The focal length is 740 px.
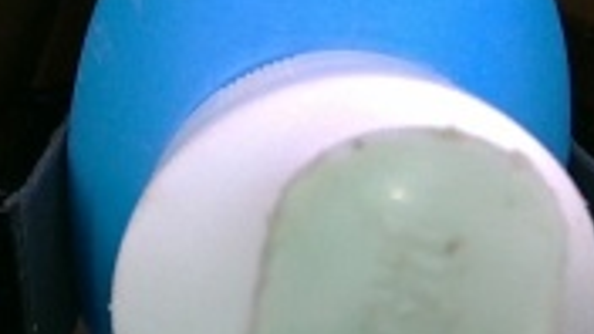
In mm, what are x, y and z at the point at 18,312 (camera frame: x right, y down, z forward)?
(-30, 16, 77)

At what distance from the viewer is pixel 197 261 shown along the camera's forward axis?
0.199 feet

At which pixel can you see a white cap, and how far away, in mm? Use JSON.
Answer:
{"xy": [359, 285], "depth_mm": 59}

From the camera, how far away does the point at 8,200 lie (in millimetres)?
75

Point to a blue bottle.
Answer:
(325, 52)

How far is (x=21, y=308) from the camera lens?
77mm

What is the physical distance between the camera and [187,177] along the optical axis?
0.061m

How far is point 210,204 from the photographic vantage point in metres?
0.060

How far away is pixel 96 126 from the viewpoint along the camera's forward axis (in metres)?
0.081

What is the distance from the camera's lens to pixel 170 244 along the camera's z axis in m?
0.061

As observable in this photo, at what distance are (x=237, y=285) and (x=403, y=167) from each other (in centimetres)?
1.6

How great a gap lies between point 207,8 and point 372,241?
32mm

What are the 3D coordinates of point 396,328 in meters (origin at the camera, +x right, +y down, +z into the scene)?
(0.008, 0.013, 0.061)

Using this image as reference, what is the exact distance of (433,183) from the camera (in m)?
0.057
